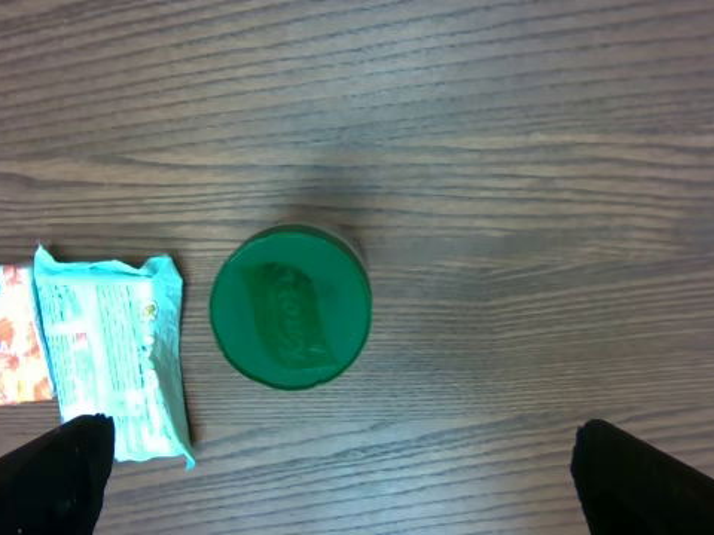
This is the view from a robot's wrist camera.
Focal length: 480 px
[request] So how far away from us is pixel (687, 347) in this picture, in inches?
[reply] about 11.2 in
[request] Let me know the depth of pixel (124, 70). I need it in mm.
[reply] about 254 mm
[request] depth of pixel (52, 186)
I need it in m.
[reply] about 0.263 m
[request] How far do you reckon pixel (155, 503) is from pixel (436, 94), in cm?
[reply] about 29.5 cm
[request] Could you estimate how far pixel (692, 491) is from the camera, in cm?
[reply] about 6.6 cm
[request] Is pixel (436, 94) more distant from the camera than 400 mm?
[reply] no
